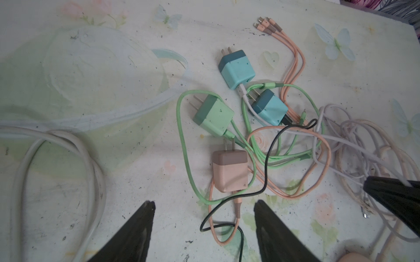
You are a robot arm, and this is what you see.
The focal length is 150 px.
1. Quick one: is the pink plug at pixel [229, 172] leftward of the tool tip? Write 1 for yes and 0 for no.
0
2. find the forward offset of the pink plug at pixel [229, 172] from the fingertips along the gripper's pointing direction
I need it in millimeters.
76 millimeters
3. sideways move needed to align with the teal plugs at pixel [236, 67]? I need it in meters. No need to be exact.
0.05 meters to the right
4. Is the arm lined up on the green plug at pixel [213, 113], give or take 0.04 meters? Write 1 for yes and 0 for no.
1
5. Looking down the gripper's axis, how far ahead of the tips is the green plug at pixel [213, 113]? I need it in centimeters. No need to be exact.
12 centimeters
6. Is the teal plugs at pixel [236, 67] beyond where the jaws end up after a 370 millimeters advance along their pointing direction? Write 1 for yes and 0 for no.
0
